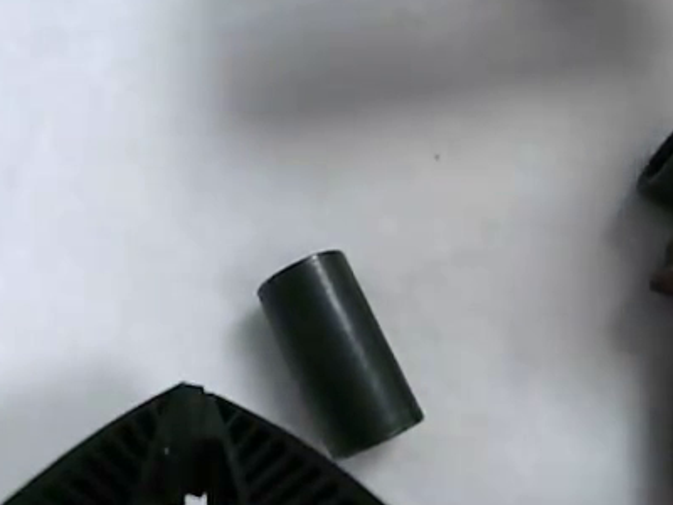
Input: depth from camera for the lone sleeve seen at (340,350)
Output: The lone sleeve seen at (340,350) sits about 0.134 m away.
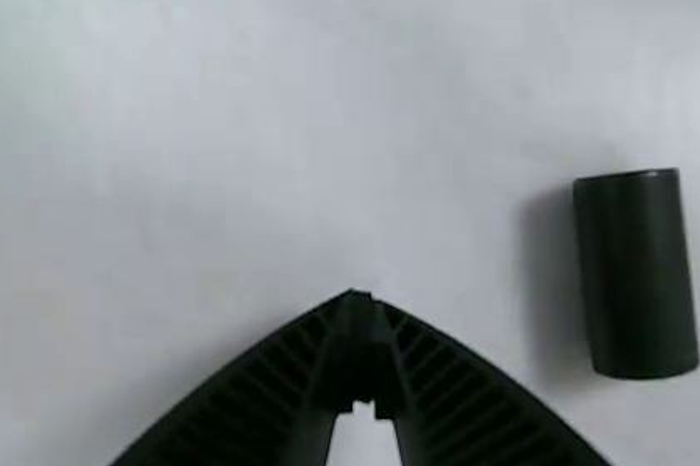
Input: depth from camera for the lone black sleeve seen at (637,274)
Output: The lone black sleeve seen at (637,274) sits about 0.127 m away.
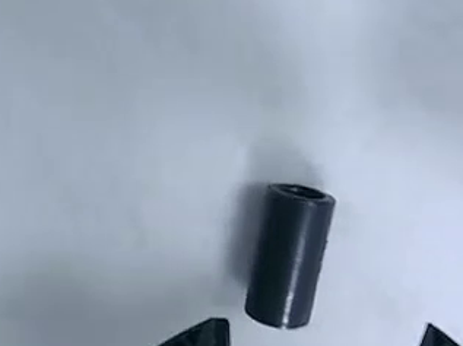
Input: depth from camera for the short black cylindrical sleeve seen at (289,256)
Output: The short black cylindrical sleeve seen at (289,256) sits about 0.158 m away.
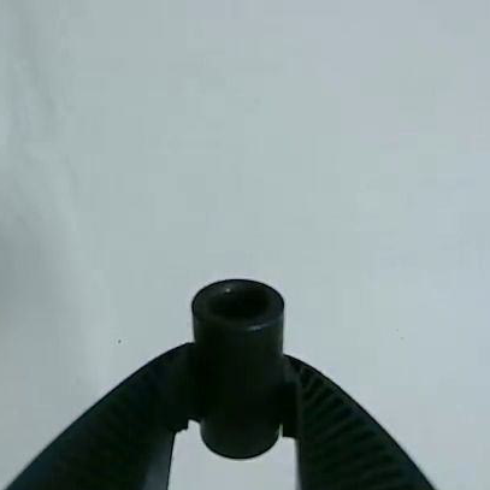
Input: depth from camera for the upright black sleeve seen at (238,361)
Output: The upright black sleeve seen at (238,361) sits about 0.119 m away.
